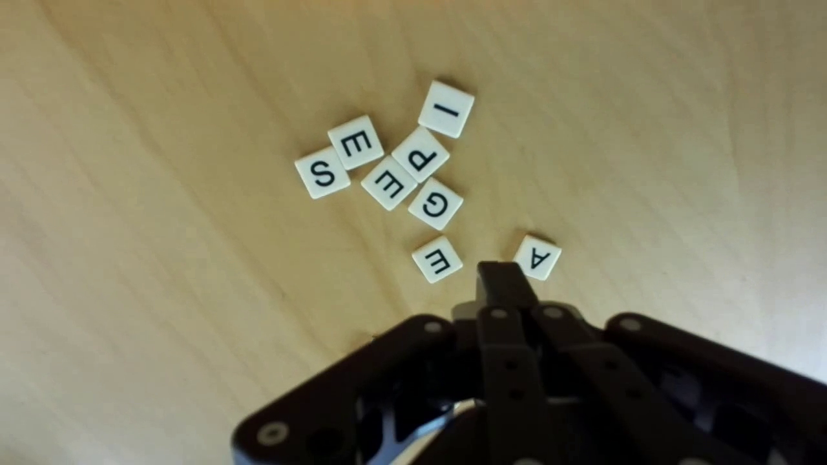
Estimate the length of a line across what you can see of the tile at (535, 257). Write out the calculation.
Physical size ≈ 2.0 cm
Opposite edges: (518, 249), (553, 267)
Size in the image = √((553 - 518)² + (267 - 249)²) = 39 px
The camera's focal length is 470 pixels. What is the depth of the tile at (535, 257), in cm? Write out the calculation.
Depth = focal length × physical size / size in the image = 470 × 2.0 / 39 = 24.1 cm
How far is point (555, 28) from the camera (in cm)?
19.1
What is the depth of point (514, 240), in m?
0.226
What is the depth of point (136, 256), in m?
0.222
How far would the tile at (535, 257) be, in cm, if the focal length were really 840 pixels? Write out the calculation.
Depth = focal length × physical size / size in the image = 840 × 2.0 / 39 = 43.1 cm
